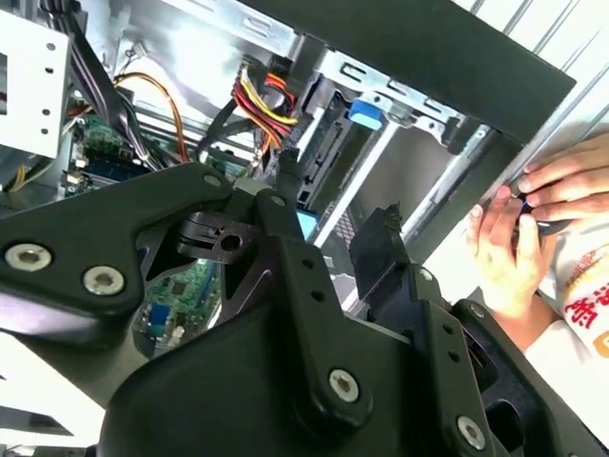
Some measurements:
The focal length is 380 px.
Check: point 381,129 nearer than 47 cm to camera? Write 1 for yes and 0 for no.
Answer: 1
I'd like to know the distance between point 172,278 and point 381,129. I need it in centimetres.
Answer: 32.4 cm
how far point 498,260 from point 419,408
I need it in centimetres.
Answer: 42.4 cm
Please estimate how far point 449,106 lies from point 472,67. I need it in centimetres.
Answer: 1.9 cm
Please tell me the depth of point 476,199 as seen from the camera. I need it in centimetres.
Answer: 21.6 cm
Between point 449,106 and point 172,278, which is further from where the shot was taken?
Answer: Point 172,278
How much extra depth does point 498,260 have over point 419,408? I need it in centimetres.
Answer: 37.0 cm
